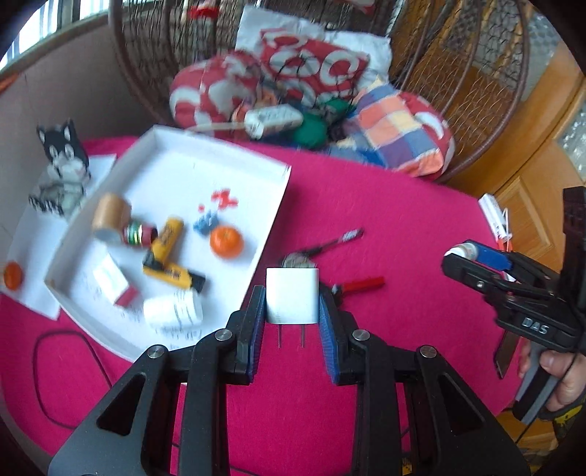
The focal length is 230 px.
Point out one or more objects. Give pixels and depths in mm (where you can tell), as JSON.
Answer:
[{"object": "white tray", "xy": [275, 204]}, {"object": "pink tabletop", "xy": [385, 220], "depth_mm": 369}, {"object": "white charger", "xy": [292, 295], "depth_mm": 104}, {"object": "tape roll", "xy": [110, 216], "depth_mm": 209}, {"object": "pen", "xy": [335, 242], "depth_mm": 317}, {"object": "white bottle", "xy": [172, 311], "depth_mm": 192}]

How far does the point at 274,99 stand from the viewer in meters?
0.516

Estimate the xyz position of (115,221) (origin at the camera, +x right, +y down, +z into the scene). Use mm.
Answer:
(-212, -21, 214)

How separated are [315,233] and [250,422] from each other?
26.3 cm

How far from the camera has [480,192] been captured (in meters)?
0.529

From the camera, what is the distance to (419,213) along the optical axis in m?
0.402

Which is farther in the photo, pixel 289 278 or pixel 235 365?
pixel 289 278

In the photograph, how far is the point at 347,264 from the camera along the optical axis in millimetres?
310

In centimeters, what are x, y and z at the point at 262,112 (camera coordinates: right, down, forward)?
(-5.4, -25.0, 39.2)

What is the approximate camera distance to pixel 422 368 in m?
0.056

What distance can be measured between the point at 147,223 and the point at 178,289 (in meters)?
0.108

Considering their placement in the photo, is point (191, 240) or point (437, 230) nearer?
point (191, 240)

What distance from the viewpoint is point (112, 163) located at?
288 mm

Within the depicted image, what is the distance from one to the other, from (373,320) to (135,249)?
0.330 m

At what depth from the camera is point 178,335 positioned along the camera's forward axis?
0.213 meters

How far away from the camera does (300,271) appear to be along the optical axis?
4.30 inches

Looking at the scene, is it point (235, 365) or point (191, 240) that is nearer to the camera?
point (235, 365)

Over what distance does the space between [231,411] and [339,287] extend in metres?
0.198
